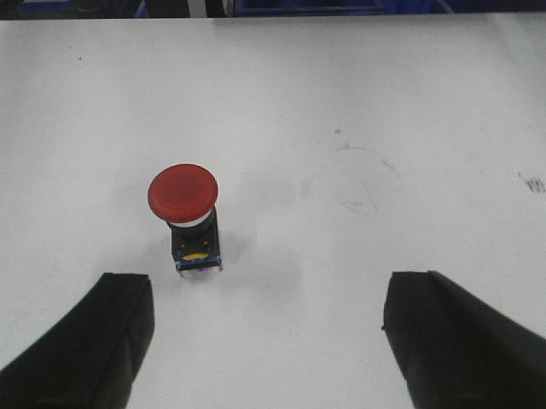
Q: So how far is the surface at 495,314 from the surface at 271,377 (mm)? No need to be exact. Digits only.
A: 185
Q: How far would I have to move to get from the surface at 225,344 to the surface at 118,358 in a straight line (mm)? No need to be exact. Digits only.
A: 187
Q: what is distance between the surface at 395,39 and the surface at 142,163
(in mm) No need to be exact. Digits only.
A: 289
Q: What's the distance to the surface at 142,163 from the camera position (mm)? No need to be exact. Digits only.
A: 333
